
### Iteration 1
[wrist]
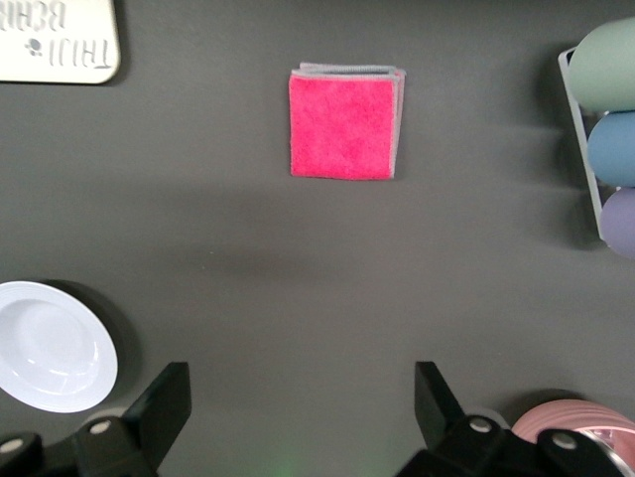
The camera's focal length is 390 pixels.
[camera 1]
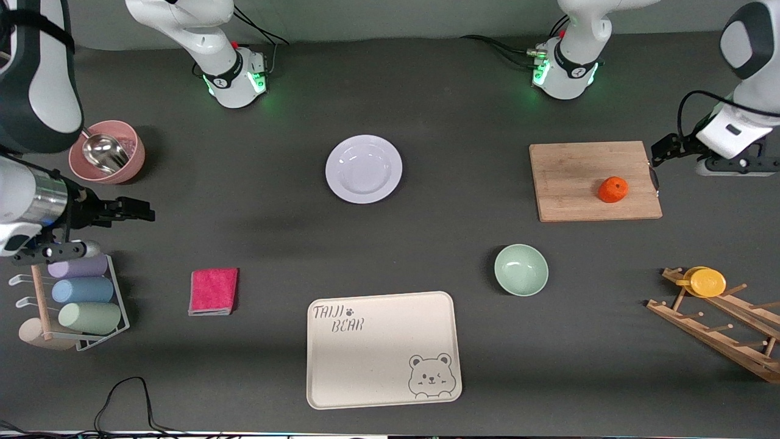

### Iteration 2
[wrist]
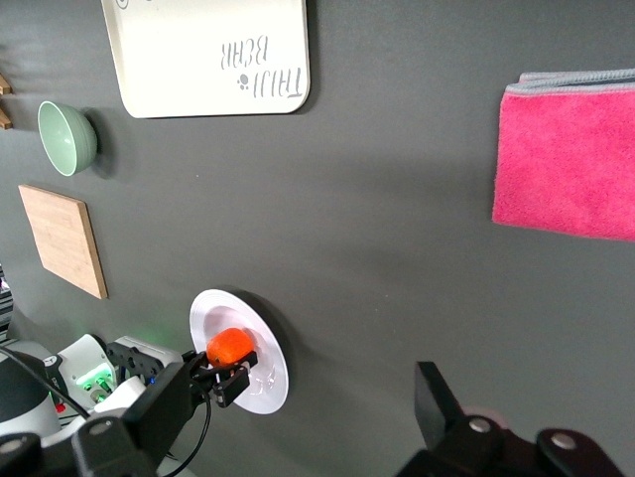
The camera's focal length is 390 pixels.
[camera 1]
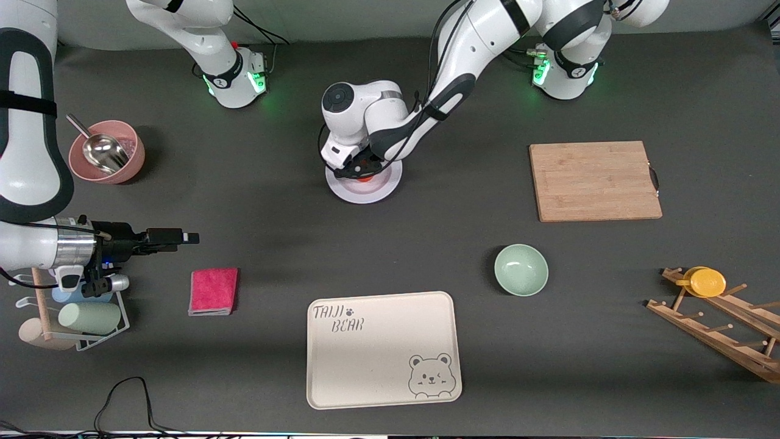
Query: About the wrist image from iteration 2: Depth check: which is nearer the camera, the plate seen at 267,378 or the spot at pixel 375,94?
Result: spot at pixel 375,94
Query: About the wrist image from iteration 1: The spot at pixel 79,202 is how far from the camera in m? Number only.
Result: 0.508
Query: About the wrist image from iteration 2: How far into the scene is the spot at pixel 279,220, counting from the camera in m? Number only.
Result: 0.517
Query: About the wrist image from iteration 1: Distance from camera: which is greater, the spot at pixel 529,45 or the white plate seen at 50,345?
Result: white plate seen at 50,345
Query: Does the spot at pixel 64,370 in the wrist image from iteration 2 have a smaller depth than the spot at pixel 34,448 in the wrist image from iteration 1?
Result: No
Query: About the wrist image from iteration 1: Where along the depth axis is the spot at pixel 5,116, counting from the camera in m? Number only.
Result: 0.480
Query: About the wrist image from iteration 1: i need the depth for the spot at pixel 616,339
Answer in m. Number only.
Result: 0.495
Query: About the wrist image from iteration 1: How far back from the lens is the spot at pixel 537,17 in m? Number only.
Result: 0.392
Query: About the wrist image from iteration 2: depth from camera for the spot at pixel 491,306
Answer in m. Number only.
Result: 0.383
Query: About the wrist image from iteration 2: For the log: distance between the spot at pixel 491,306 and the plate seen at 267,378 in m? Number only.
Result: 0.373
